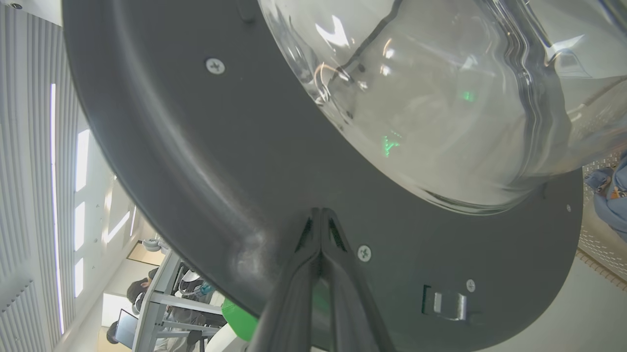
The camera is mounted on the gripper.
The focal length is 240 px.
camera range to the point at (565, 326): 36.2 cm
